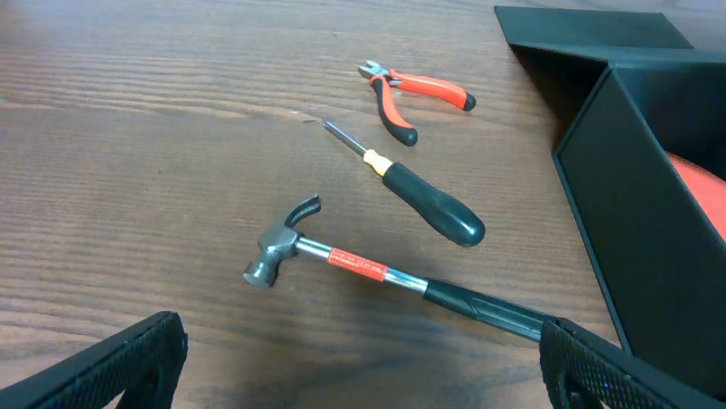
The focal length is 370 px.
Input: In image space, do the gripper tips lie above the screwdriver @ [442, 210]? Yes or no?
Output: No.
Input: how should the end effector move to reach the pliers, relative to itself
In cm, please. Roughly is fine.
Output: Right: 2 cm, up: 3 cm and forward: 27 cm.
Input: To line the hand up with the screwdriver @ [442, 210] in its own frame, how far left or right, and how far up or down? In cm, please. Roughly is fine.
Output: Right: 5 cm and down: 3 cm.
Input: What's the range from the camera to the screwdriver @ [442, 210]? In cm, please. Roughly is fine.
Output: 23 cm.
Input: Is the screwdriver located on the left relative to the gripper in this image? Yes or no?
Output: No.
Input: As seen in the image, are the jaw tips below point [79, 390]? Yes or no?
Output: No.
